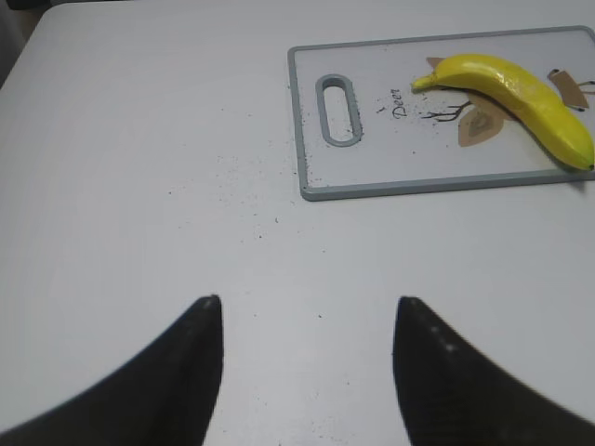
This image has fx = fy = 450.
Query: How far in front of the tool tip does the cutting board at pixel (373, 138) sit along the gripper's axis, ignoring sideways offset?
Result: roughly 0.349 m
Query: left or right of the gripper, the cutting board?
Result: right
